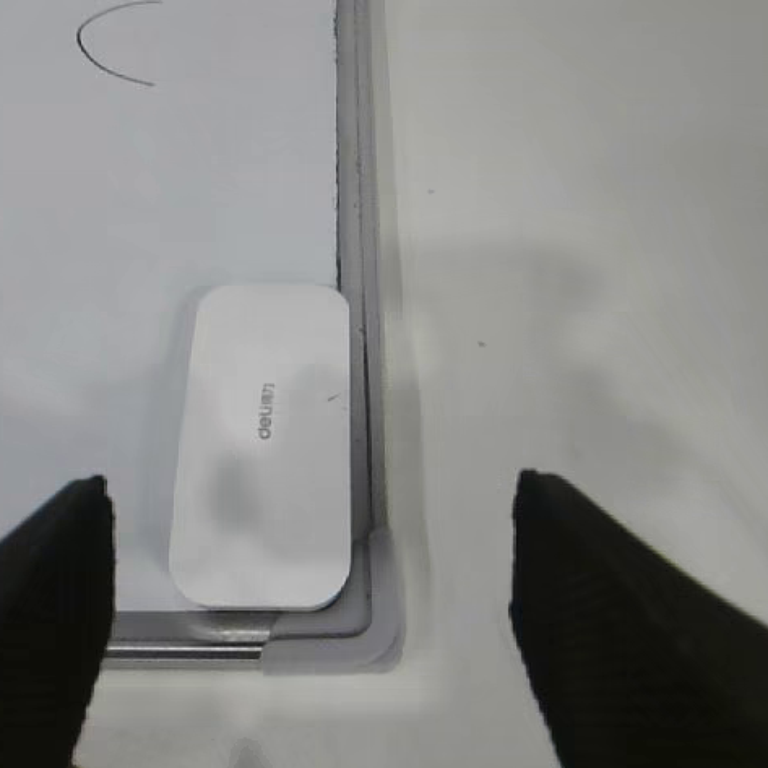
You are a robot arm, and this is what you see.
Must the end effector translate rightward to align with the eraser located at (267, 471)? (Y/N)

N

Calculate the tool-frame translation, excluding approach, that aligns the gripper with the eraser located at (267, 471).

1.3 centimetres left and 7.5 centimetres down

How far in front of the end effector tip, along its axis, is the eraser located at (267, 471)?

Approximately 13.4 centimetres

